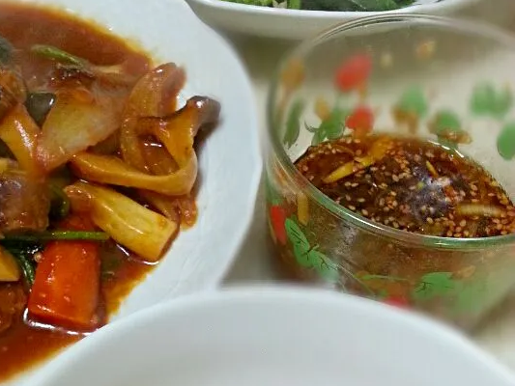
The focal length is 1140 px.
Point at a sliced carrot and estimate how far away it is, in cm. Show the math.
Location: (68, 286)
Edges: (64, 327), (71, 241)
Size in pixels = sqrt((71 - 64)^2 + (327 - 241)^2) = 86 px
Actual size: about 3.4 cm
Depth = focal length * actual size / size in pixels = 1140 * 3.4 / 86 = 45.1 cm
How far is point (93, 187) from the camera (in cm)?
46.9
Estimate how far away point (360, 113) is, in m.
0.445
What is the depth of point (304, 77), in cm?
42.4
